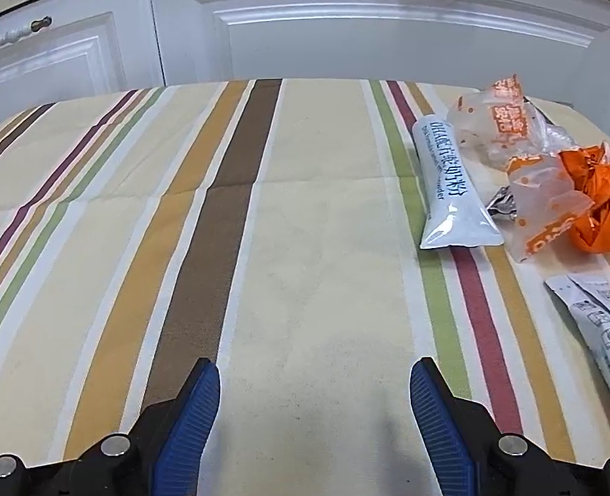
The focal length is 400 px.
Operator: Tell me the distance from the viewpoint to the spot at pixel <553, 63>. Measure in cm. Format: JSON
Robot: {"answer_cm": 54.5}
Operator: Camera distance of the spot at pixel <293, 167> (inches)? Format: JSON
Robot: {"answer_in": 11.4}
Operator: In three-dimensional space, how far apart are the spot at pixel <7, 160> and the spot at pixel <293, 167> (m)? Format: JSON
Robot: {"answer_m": 0.327}
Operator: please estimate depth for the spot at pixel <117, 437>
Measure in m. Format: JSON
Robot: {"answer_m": 0.075}
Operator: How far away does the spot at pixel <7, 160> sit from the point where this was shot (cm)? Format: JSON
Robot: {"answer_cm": 35.0}
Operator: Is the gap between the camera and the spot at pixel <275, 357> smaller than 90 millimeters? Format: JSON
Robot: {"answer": false}
